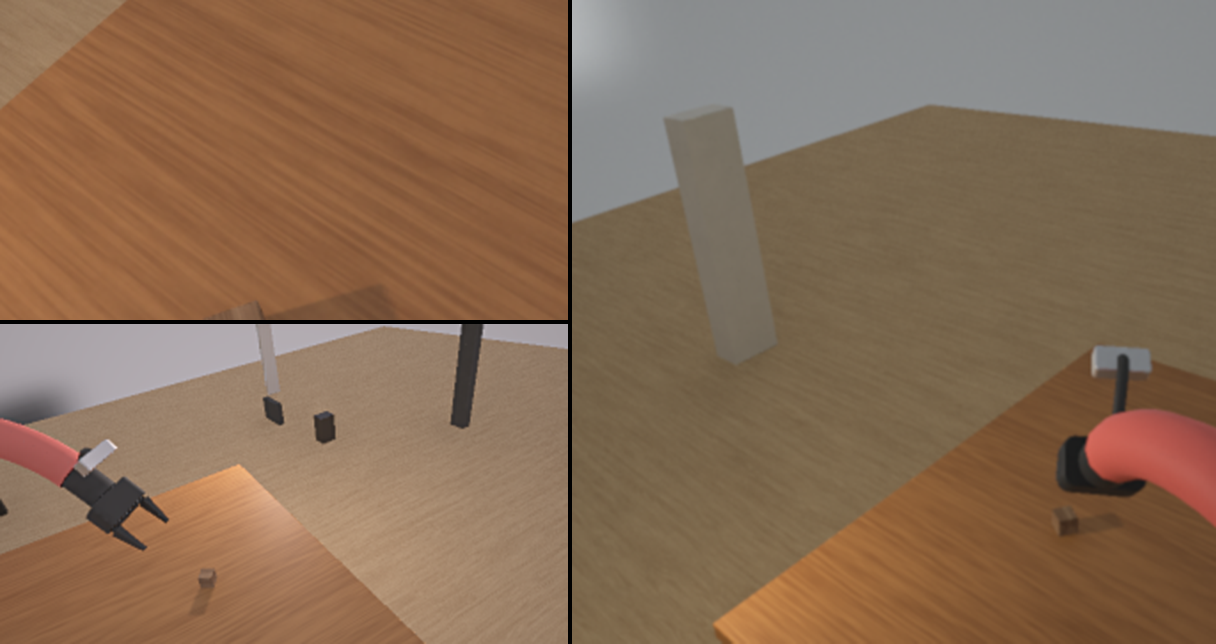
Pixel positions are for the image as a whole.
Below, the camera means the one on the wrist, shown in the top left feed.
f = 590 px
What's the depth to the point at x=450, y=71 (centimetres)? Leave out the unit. 40.0
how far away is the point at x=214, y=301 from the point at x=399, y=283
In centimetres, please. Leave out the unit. 10.4
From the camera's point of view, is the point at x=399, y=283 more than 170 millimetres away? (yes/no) Yes.
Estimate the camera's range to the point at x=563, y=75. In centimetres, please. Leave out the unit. 38.7
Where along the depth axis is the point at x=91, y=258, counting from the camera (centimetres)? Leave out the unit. 35.7
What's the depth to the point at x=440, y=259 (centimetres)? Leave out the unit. 33.0
